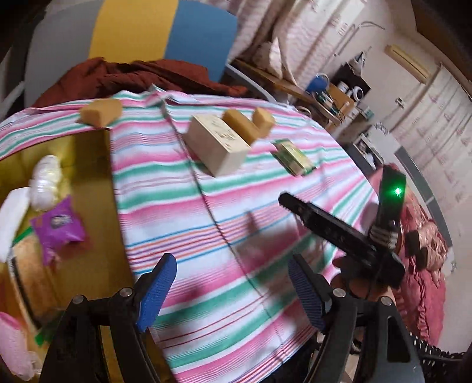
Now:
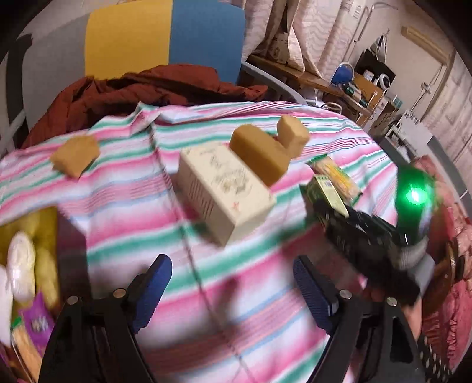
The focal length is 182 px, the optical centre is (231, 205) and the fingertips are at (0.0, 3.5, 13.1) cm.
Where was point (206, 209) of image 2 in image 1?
[206, 152]
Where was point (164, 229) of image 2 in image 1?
[177, 161]
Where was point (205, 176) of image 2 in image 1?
[209, 129]
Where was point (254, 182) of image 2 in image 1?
[238, 137]
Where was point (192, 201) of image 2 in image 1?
[195, 149]
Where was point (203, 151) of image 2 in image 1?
[206, 117]
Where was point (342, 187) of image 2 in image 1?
[299, 159]
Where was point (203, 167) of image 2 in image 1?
[207, 125]
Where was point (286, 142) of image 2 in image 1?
[258, 124]
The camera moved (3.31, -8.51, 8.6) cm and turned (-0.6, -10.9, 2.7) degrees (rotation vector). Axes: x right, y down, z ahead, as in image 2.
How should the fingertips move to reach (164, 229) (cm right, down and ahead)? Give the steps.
Match in image 1: (177, 161)
Lens distortion: small
Corrected for the turn = (177, 161) rotated by (0.6, 10.9, -2.7) degrees = (211, 162)
Parallax in y = 162 - 229 = -67 px
Pixels from centre = 162 - 205 = -43 px
Depth = (focal length × move down - pixels from centre × move ahead) / parallax = (182 × (-8.51) - (-43) × 8.6) / (-67) = (-1548.82 - (-369.8)) / (-67) = -1179.02 / (-67) = 17.6 cm
Right of the camera ≈ -6.9 cm
Down from the camera ≈ 2.4 cm
From the fingertips = (right, down, depth) - fingertips = (-6.9, 2.4, 17.6) - (0.0, 3.5, 13.1) = (-6.9, -1.1, 4.5) cm
Between the fingers? no
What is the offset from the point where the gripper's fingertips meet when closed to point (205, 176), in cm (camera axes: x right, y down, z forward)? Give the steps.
Match in image 1: (209, 129)
Lens distortion: too large to triangulate
Depth ≈ 15.8 cm
Right of the camera = (x - centre x) × depth / focal length = (205 - 231) × 15.8 / 182 = -2.3 cm
Down from the camera = (y - centre y) × depth / focal length = (176 - 205) × 15.8 / 182 = -2.5 cm
From the fingertips = (right, down, depth) - fingertips = (-2.3, -2.5, 15.8) - (0.0, 3.5, 13.1) = (-2.3, -6.0, 2.7) cm
Between the fingers? no
